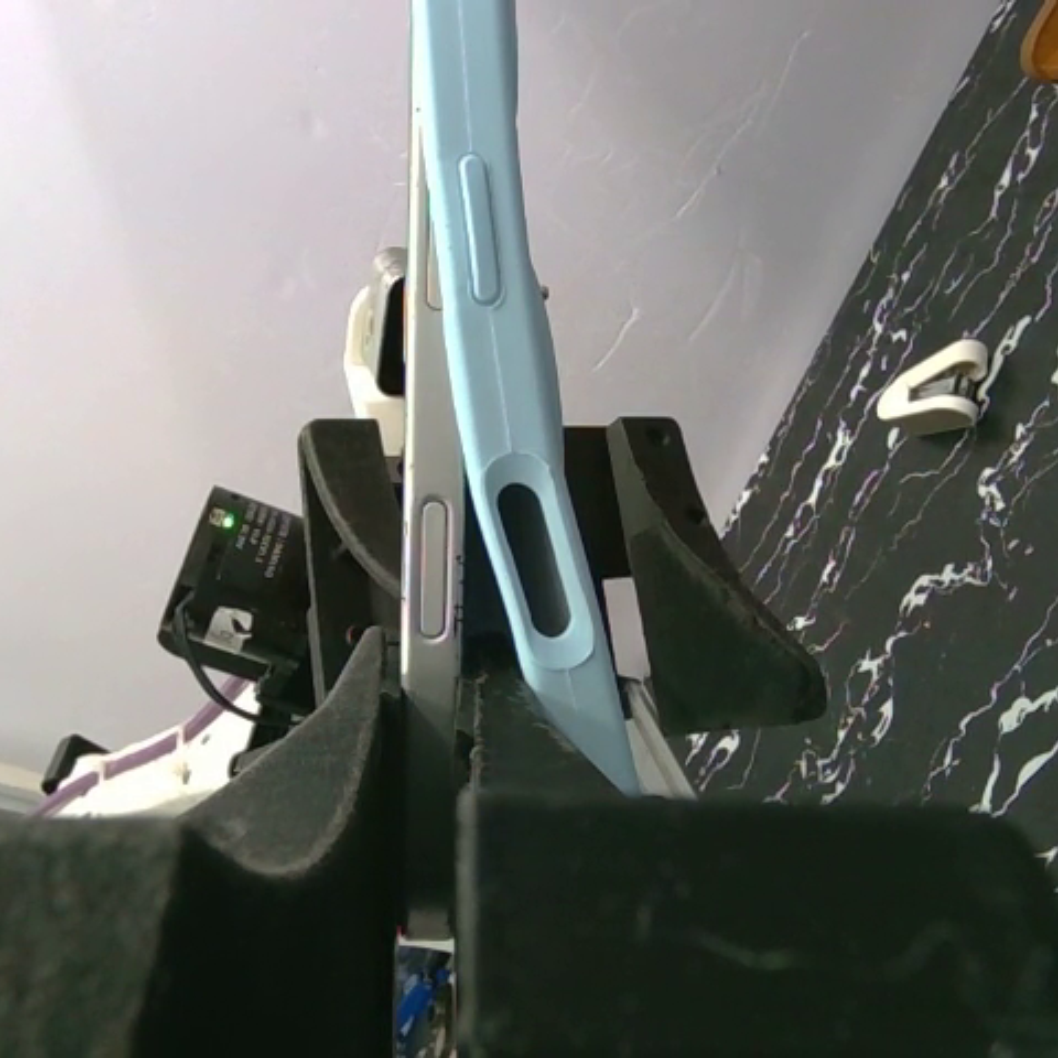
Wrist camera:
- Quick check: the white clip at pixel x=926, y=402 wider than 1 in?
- yes
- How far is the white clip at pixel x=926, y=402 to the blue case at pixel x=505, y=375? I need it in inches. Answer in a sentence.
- It's about 20 in.
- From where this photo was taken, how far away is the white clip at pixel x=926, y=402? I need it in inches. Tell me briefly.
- Depth: 22 in.
